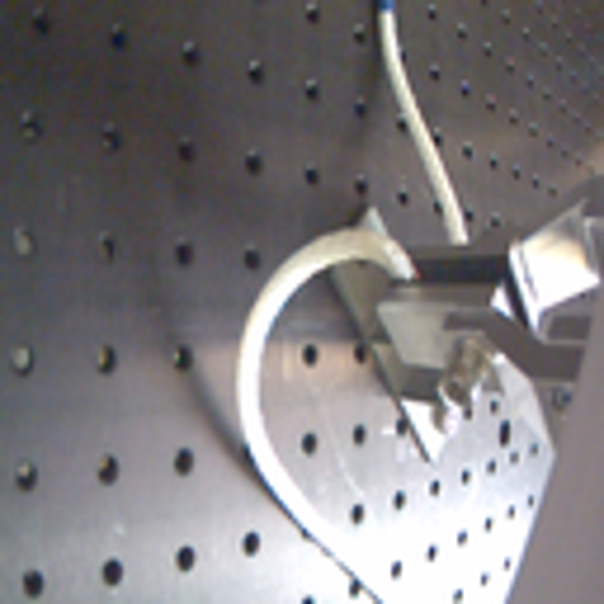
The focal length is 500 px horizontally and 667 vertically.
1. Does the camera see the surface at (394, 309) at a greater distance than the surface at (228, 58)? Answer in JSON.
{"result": false}
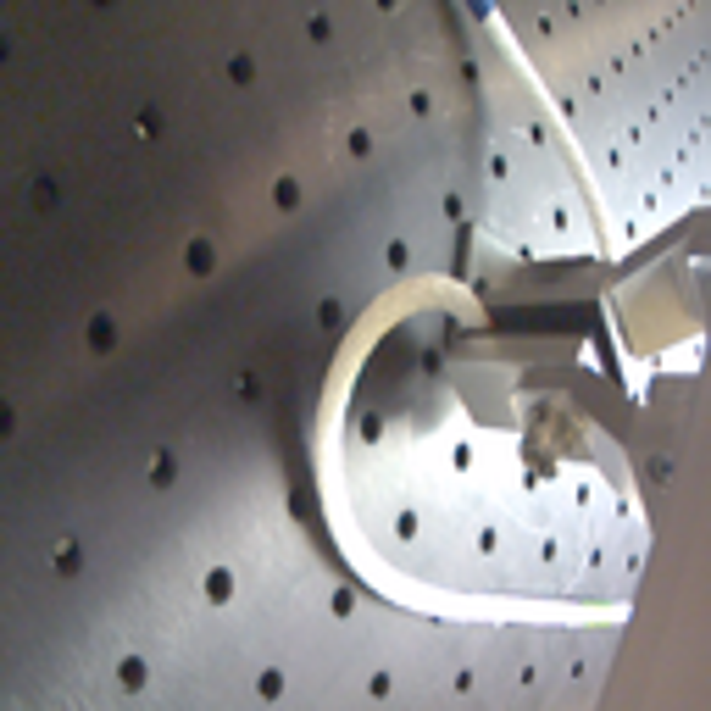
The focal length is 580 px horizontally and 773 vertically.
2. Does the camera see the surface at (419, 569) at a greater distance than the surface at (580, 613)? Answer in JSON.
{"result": false}
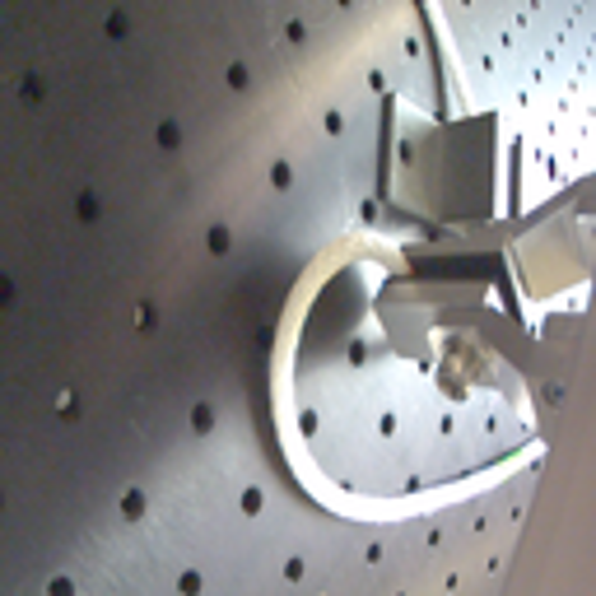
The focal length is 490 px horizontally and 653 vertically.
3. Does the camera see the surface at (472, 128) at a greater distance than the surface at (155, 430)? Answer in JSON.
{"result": true}
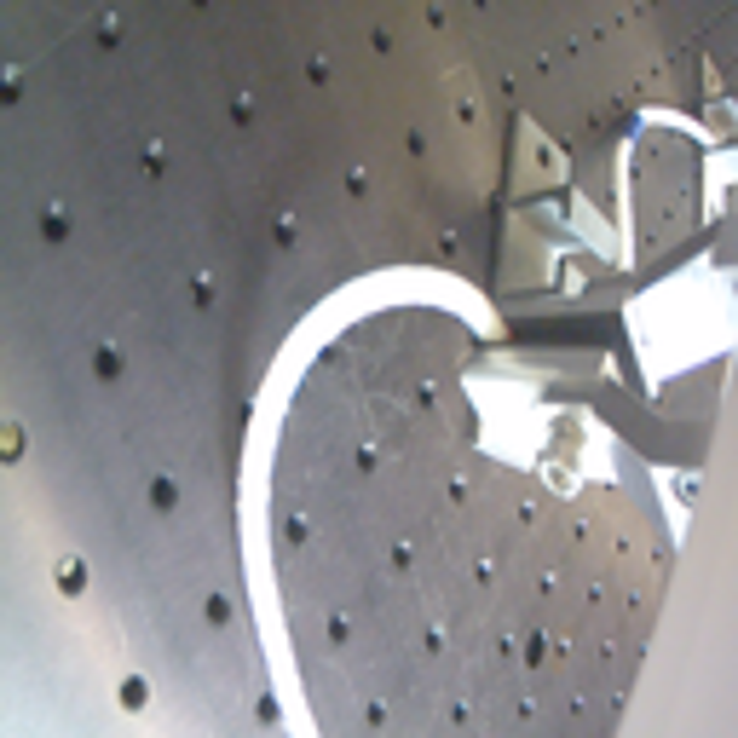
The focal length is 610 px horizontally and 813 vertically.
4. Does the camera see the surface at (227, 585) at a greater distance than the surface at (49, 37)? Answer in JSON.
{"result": true}
